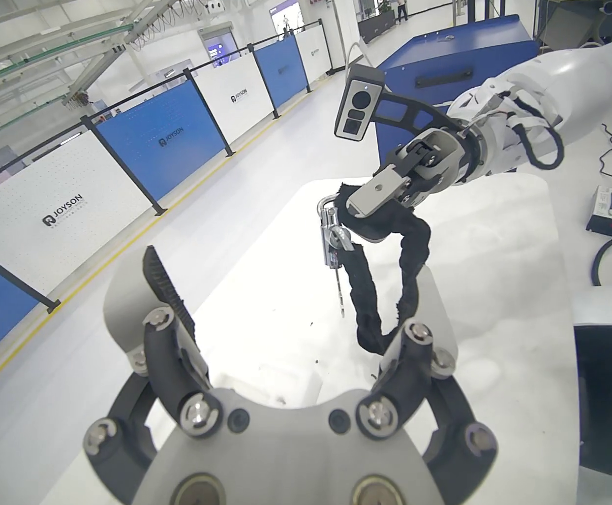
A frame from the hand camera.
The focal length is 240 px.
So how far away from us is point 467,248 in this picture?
Somewhere near 411 mm.

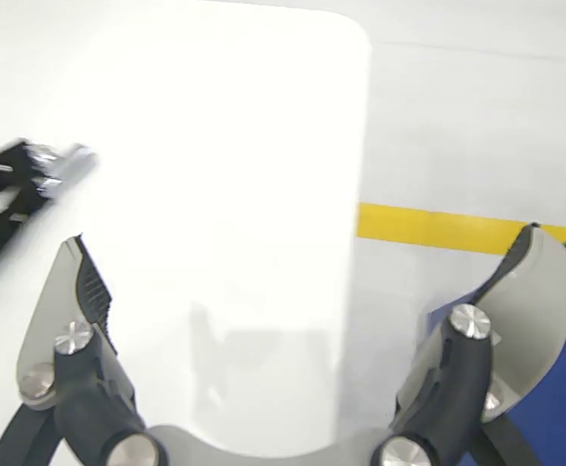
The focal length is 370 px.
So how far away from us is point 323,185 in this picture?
Somewhere near 289 mm.

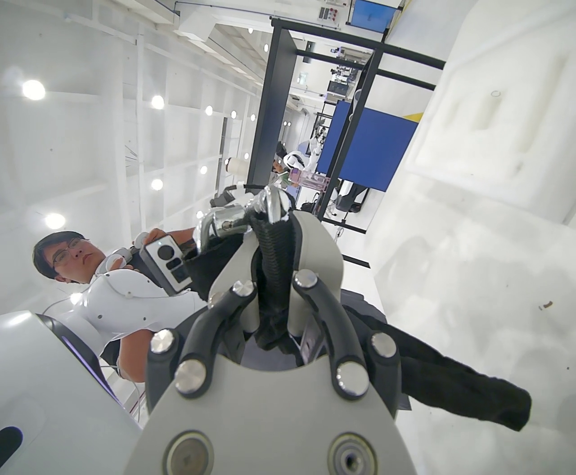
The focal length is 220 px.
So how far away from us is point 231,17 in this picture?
Somewhere near 3922 mm.

